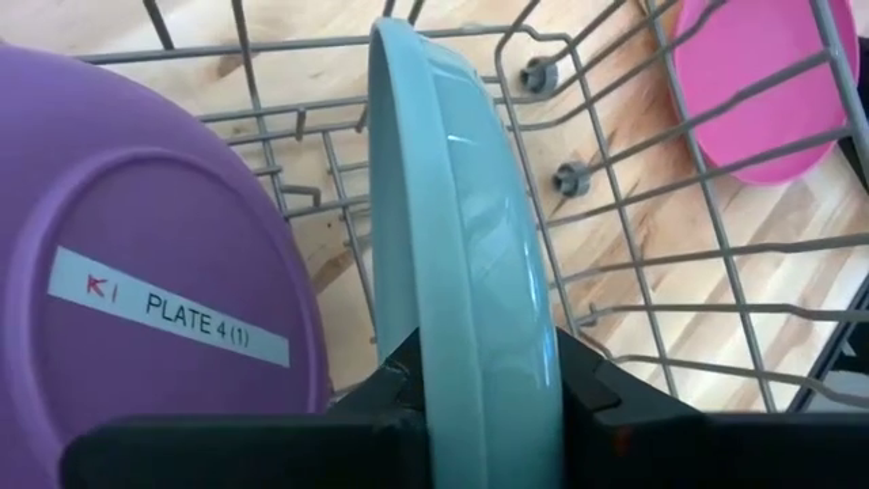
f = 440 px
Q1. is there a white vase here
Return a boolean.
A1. False

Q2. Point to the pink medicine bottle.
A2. I don't see the pink medicine bottle anywhere in the frame.

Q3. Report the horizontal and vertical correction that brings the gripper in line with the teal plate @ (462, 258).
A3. 0.3 inches to the left, then 1.3 inches up.

